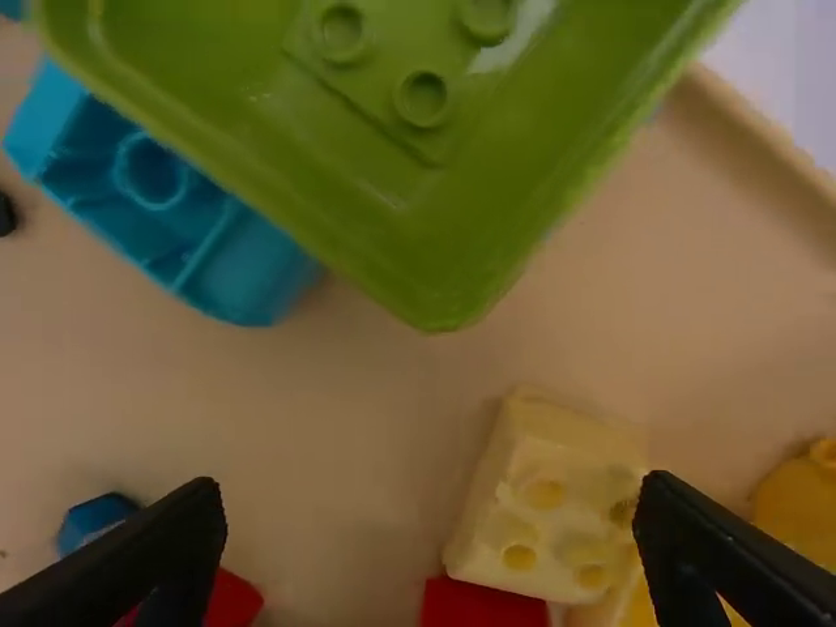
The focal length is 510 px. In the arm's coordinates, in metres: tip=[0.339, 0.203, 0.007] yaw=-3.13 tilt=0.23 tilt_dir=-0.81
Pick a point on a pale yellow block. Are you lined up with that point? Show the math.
Pale yellow block: pixel (544, 528)
Where the gripper would land: (452, 419)
Error right in the picture: about 0.022 m
Error up in the picture: about -0.015 m
Picture right, in the arm's axes = (cos(yaw), sin(yaw)) = (cos(-3.13), sin(-3.13)) = (-1.000, -0.012)
Picture up, in the arm's axes = (-sin(yaw), cos(yaw)) = (0.012, -1.000)
Move = error right * picture right + error up * picture up = 0.022 * (-1.000, -0.012) + (-0.015) * (0.012, -1.000) = (-0.022, 0.015) m
Goal = tip + move = (0.339, 0.203) + (-0.022, 0.015) = (0.317, 0.218) m
Distance to move = sqrt((-0.022)^2 + 0.015^2) = 0.027 m
Lined up (within 0.02 m)? 0.027 >= 0.02, so no
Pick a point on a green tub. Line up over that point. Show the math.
Green tub: pixel (416, 137)
Where the gripper would land: (452, 419)
Error right in the picture: about -0.003 m
Error up in the picture: about 0.065 m
Picture right, in the arm's axes = (cos(yaw), sin(yaw)) = (cos(-3.13), sin(-3.13)) = (-1.000, -0.012)
Picture up, in the arm's axes = (-sin(yaw), cos(yaw)) = (0.012, -1.000)
Move = error right * picture right + error up * picture up = -0.003 * (-1.000, -0.012) + 0.065 * (0.012, -1.000) = (0.004, -0.065) m
Goal = tip + move = (0.339, 0.203) + (0.004, -0.065) = (0.343, 0.138) m
Distance to move = sqrt(0.004^2 + (-0.065)^2) = 0.065 m
Lined up before moving (within 0.02 m)? 0.065 >= 0.02, so no
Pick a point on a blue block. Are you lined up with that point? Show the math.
Blue block: pixel (190, 234)
Where the gripper would land: (452, 419)
Error right in the picture: about -0.046 m
Error up in the picture: about 0.049 m
Picture right, in the arm's axes = (cos(yaw), sin(yaw)) = (cos(-3.13), sin(-3.13)) = (-1.000, -0.012)
Picture up, in the arm's axes = (-sin(yaw), cos(yaw)) = (0.012, -1.000)
Move = error right * picture right + error up * picture up = -0.046 * (-1.000, -0.012) + 0.049 * (0.012, -1.000) = (0.047, -0.048) m
Goal = tip + move = (0.339, 0.203) + (0.047, -0.048) = (0.386, 0.155) m
Distance to move = sqrt(0.047^2 + (-0.048)^2) = 0.067 m
Lined up (within 0.02 m)? 0.067 >= 0.02, so no
